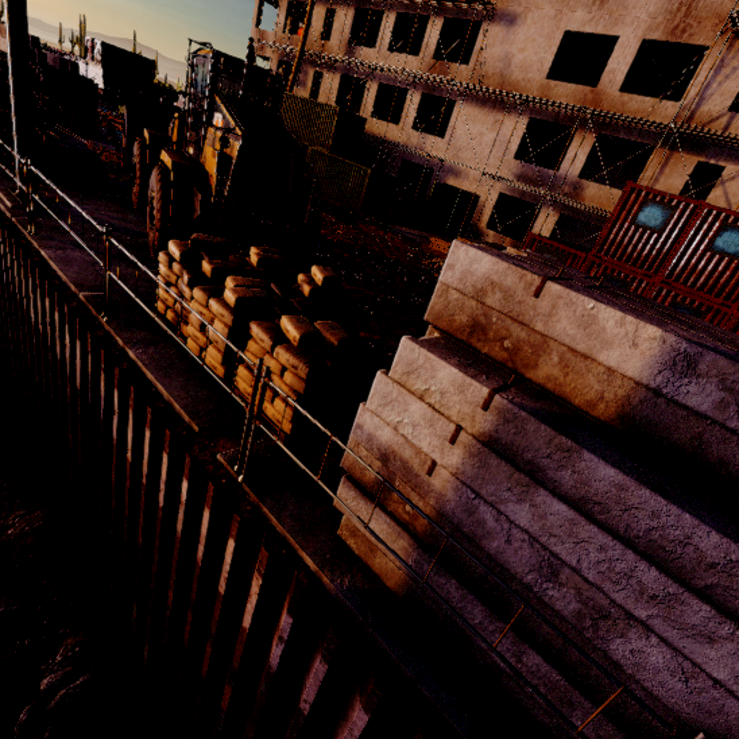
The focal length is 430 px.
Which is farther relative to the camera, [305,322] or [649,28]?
[649,28]

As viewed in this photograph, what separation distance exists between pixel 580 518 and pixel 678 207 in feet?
51.9

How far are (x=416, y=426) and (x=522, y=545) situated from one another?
1163 mm

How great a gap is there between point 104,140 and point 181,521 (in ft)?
78.9

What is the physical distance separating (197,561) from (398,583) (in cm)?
262

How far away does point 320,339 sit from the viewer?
5347 millimetres

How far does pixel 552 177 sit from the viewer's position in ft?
73.6

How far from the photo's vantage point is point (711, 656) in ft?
7.64

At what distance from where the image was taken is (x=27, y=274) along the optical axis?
8420mm

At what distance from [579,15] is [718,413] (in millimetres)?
27973

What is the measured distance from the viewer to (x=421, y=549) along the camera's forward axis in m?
3.59

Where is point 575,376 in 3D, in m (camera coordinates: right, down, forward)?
(1.56, 0.06, 3.23)

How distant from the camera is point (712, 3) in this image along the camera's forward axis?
18893mm

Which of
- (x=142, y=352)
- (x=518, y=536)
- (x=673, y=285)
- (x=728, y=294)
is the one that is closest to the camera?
(x=518, y=536)

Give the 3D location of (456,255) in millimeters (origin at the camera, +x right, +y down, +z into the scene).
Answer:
(754, -970, 3738)

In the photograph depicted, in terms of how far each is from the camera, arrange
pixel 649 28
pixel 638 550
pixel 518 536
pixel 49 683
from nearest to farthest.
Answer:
1. pixel 638 550
2. pixel 518 536
3. pixel 49 683
4. pixel 649 28

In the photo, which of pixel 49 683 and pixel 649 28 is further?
pixel 649 28

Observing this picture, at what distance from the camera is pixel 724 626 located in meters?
2.27

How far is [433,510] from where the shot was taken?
3.52 m

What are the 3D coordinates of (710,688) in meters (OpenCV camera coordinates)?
(1.94, 1.82, 2.36)

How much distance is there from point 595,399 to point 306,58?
134 ft

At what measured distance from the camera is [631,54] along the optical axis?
827 inches

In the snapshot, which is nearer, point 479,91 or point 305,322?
point 305,322
